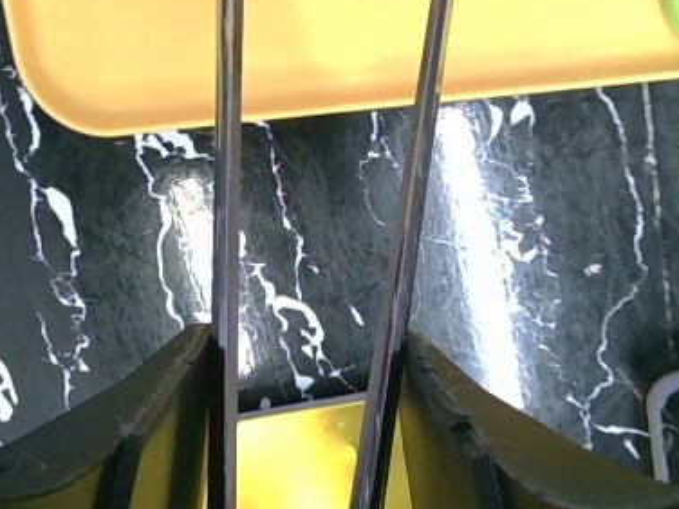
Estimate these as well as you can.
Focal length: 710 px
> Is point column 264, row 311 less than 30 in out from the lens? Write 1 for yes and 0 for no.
1
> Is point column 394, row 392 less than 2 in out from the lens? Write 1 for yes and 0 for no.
0
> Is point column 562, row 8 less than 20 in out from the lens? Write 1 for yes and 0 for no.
1
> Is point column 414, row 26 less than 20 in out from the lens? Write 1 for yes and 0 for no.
1
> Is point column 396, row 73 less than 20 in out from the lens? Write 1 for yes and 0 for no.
1
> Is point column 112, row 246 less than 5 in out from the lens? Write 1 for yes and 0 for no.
0
